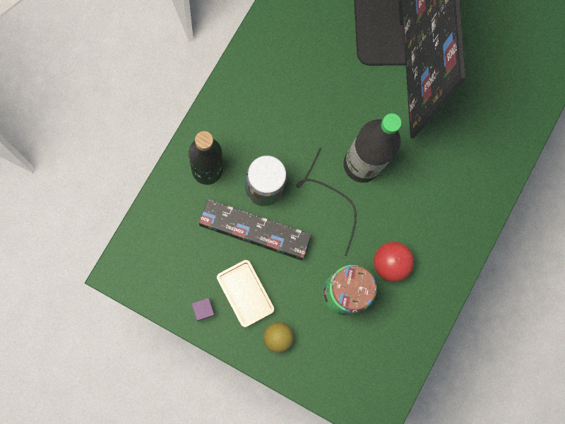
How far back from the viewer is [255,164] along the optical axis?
1509 millimetres

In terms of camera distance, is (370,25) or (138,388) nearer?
(370,25)

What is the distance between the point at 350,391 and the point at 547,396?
92.4cm

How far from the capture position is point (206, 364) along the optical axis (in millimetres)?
2225

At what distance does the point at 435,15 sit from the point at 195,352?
1199 millimetres

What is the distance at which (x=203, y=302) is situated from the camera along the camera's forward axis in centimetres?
155.7

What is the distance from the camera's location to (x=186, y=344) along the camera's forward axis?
7.319 ft

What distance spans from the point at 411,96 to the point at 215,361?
0.99m

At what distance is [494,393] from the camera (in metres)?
2.26

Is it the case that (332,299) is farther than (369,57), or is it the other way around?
(369,57)

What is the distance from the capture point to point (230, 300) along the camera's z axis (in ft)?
5.16

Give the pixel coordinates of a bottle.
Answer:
(373, 148)

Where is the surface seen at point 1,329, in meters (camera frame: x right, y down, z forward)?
(-0.741, 0.310, 2.206)

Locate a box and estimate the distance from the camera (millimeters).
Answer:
(254, 230), 1581 millimeters

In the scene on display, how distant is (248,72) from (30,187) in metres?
0.89

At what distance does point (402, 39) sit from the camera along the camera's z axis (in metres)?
1.70

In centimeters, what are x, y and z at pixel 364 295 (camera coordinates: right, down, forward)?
(14.4, 14.8, 147.4)

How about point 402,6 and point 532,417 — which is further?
point 532,417

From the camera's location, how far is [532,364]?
2283 mm
